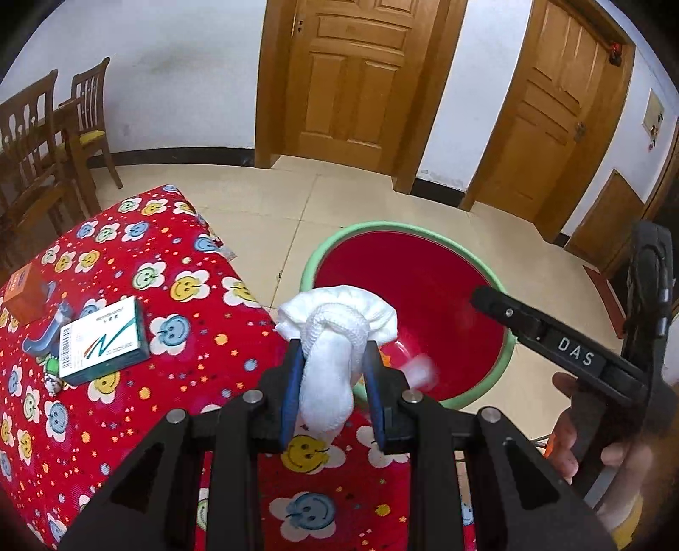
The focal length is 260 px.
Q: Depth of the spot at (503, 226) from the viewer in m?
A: 1.52
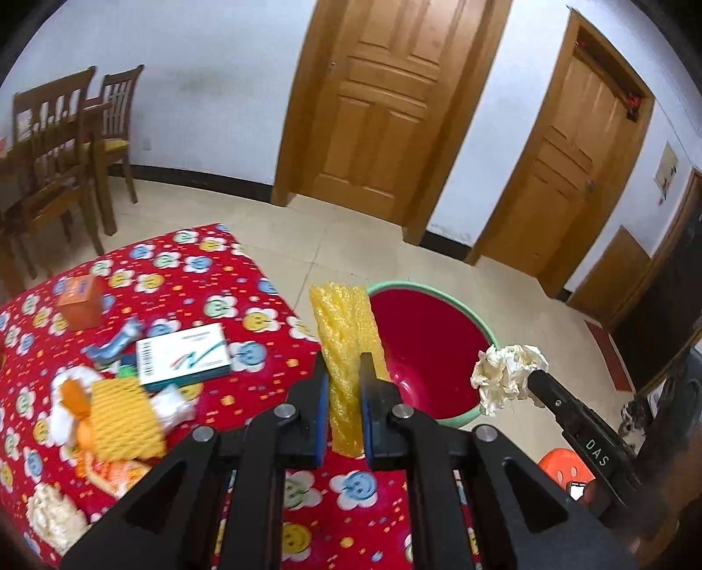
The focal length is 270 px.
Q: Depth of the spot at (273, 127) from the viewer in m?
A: 1.31
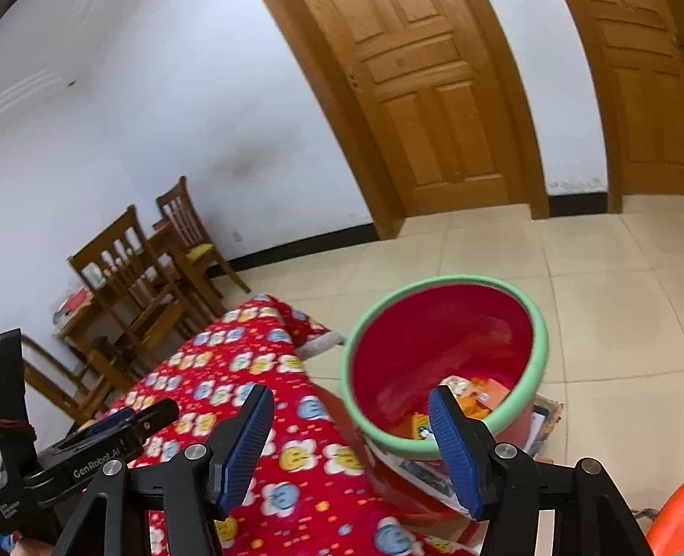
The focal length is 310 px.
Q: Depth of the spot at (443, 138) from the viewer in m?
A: 1.50
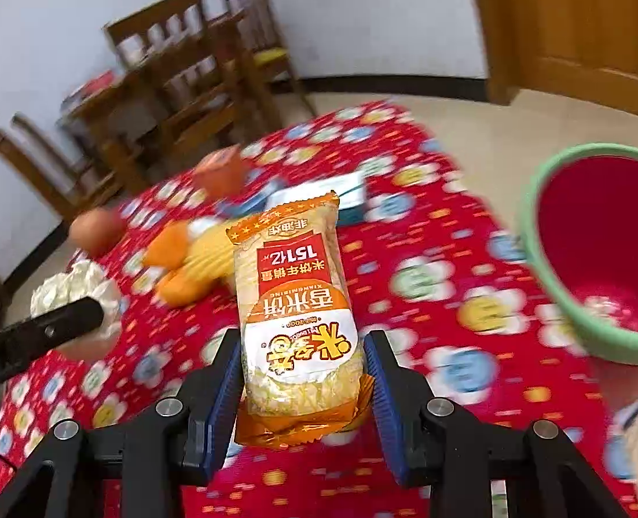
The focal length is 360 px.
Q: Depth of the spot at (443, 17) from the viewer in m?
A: 1.29
